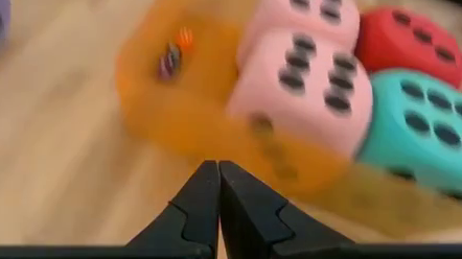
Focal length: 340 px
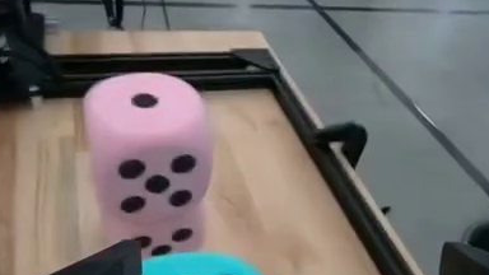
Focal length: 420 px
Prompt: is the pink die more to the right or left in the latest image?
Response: left

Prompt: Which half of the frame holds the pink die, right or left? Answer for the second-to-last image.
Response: right

